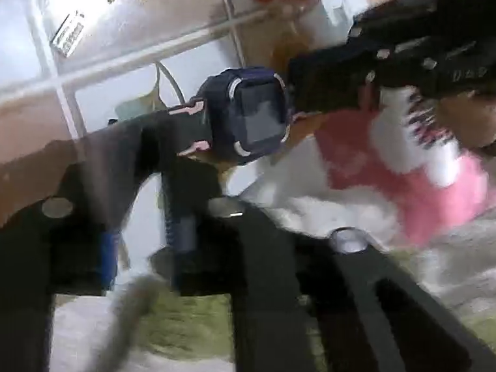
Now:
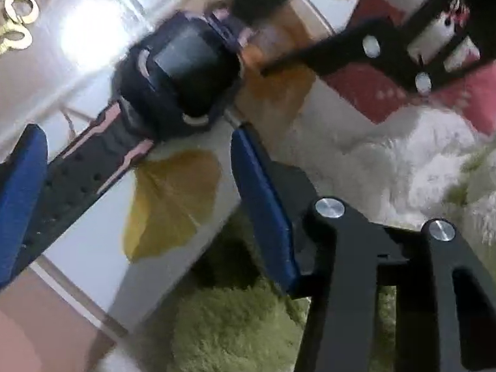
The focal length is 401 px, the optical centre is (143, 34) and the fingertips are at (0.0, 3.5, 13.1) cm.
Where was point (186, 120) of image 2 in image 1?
[237, 147]
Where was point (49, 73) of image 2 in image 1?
[157, 29]
